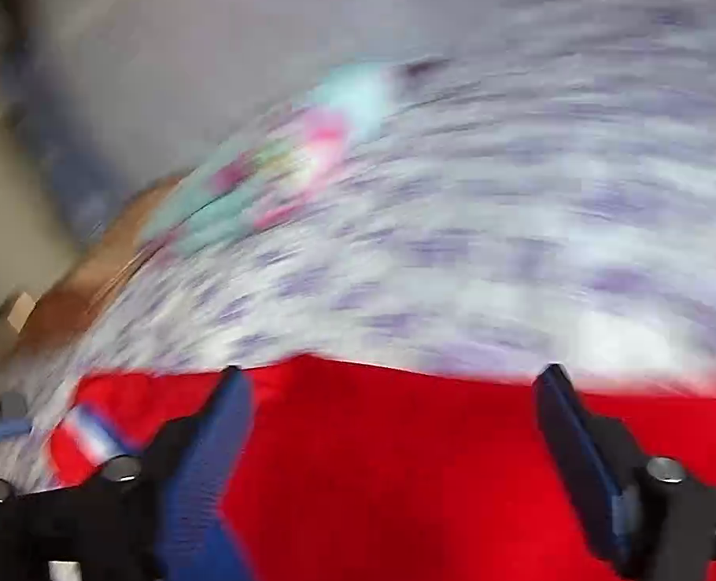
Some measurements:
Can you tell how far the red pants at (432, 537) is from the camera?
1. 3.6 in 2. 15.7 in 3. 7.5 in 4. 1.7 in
3

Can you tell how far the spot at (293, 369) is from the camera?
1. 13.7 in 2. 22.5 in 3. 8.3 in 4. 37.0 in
1

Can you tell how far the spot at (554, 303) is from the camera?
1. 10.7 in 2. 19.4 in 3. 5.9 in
1

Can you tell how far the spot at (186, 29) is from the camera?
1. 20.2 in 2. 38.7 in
2

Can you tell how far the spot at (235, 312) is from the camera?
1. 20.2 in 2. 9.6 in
1

